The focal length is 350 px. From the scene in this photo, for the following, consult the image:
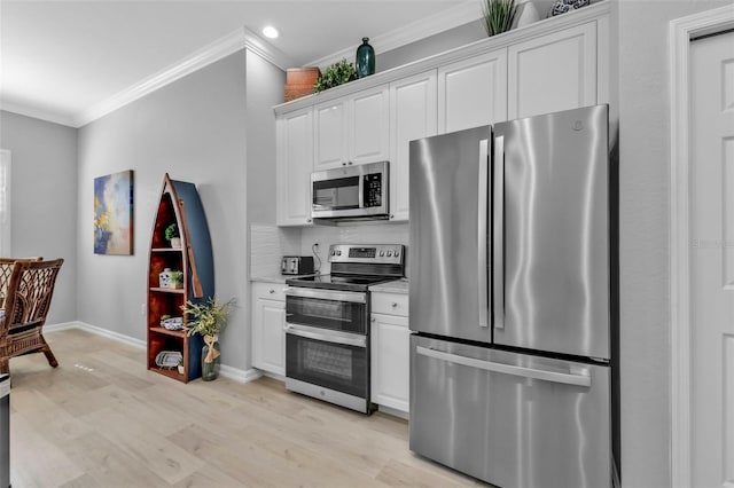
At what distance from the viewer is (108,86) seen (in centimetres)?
392

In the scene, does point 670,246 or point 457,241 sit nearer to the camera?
point 670,246

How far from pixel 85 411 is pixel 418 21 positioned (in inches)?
147

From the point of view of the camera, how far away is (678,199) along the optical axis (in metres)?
1.32

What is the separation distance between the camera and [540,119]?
153cm

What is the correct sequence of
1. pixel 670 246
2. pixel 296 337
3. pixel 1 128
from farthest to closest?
pixel 1 128
pixel 296 337
pixel 670 246

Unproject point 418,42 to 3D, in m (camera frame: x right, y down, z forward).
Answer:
(0.41, -1.61, 2.79)

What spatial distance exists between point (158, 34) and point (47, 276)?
2349 millimetres

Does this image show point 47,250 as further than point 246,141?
Yes

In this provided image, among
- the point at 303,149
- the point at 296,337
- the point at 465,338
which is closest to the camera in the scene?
the point at 465,338

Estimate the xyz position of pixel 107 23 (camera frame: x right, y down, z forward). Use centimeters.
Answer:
(-207, -176, 279)

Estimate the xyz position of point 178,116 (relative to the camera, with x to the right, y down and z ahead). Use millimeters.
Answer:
(-1897, -1286, 3512)

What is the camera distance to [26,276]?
9.69 ft

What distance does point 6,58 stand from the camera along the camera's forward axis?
130 inches

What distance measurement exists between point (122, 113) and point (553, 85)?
4578 mm

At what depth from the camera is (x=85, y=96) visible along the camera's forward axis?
419 centimetres

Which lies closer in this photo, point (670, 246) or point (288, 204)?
point (670, 246)

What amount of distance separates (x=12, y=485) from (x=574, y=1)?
12.9 feet

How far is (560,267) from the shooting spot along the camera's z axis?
4.87 feet

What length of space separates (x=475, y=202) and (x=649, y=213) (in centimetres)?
67

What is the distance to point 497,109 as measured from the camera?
2.21 metres

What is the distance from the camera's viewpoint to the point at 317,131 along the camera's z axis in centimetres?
300

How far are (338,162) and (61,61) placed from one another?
297 centimetres
